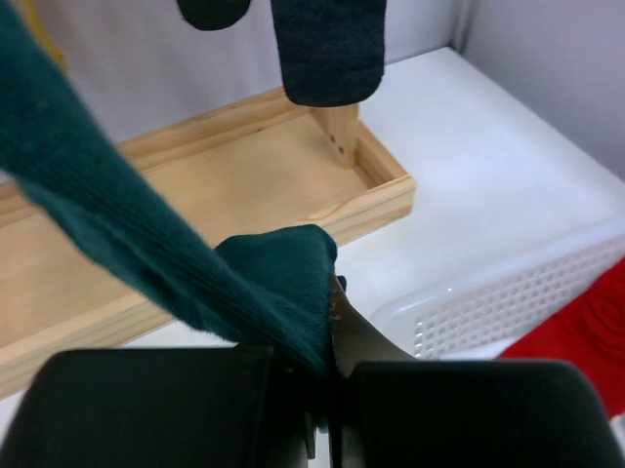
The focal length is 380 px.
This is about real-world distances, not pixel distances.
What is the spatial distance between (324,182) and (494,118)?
261mm

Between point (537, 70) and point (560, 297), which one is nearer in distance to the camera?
point (560, 297)

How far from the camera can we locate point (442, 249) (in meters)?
0.40

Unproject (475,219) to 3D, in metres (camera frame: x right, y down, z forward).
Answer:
(0.175, -0.016, 0.422)

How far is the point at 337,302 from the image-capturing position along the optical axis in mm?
112

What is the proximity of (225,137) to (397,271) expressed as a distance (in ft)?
0.96

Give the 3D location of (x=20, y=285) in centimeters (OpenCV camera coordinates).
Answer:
(-32.2, 5.5, 40.8)

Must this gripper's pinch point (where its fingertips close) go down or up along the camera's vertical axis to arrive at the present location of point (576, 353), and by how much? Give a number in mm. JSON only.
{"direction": "down", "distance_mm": 73}

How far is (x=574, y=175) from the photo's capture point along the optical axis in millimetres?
450

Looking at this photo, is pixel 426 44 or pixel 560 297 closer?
pixel 560 297

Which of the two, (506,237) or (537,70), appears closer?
(506,237)

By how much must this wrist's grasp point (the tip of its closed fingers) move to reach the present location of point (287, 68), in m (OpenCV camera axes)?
(-0.023, -0.140, 0.127)

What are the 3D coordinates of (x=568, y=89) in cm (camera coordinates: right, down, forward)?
(34.2, -19.8, 51.4)

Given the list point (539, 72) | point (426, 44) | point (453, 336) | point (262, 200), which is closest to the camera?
point (453, 336)

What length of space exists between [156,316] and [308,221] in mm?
168

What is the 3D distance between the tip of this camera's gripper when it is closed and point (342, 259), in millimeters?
255

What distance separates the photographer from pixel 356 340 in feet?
0.28

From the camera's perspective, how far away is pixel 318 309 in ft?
0.34

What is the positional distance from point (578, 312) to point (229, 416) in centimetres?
35.3

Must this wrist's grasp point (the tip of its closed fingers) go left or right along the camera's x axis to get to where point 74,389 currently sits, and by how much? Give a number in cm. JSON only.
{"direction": "left", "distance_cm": 2.2}

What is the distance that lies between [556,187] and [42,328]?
22.71 inches

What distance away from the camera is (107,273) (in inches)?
16.10

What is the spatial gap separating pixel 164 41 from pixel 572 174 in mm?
535

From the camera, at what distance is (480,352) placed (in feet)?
1.02

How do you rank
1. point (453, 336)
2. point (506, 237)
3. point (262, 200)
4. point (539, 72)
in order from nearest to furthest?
1. point (453, 336)
2. point (506, 237)
3. point (262, 200)
4. point (539, 72)

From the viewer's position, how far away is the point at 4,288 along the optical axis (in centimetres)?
40.7

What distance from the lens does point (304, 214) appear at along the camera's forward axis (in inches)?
17.25
